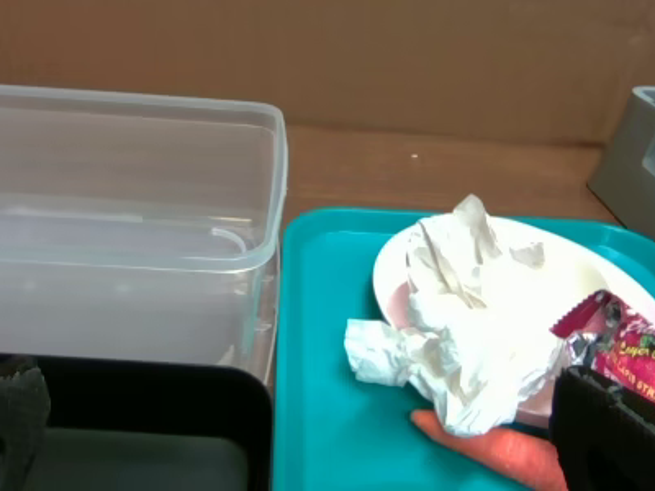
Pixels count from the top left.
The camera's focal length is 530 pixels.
- the red snack wrapper lateral side relative to the gripper: right
- left or right from the fingertips to the round pale plate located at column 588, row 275: right
- the white napkin located at column 480, row 354 L/R of the gripper: right
- the round pale plate depth value: 373 millimeters
- gripper advance to level with the red snack wrapper: 105 millimeters
